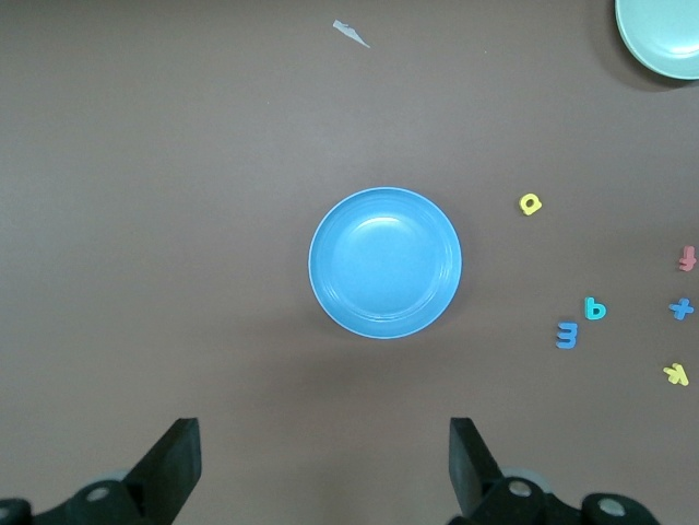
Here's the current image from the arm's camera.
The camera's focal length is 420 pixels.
Along the camera's viewing axis, the spot at pixel <113, 102> is 54.5 cm out.
The scene depth at the spot at pixel <603, 256> is 57.3 cm.
Along the camera's viewing axis, the spot at pixel <468, 361> is 59.0 cm out.
The z-distance from the camera to the spot at pixel <240, 90> is 54.4 cm.
The vector from the spot at pixel <304, 233> to the spot at pixel <603, 256> has a length of 40.8 cm.
The spot at pixel <304, 233> sits 56.7 cm from the camera.
